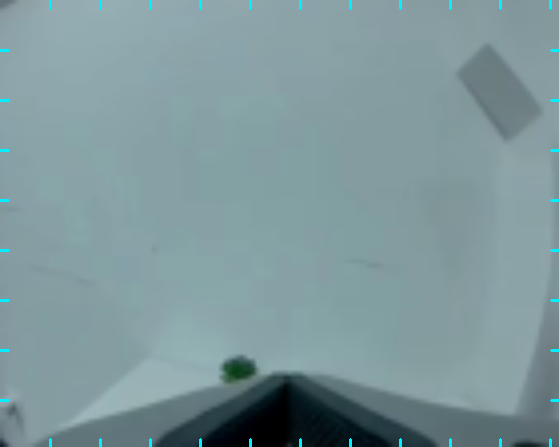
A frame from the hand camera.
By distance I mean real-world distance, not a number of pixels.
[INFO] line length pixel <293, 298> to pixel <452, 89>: 682 millimetres
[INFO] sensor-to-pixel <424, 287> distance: 503 millimetres
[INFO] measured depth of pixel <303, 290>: 507 millimetres
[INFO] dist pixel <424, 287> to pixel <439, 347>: 155 millimetres
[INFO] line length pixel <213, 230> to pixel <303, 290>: 229 millimetres
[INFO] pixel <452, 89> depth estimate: 563 millimetres
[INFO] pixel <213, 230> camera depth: 526 millimetres
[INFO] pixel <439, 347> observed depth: 484 millimetres
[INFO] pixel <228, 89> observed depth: 565 millimetres
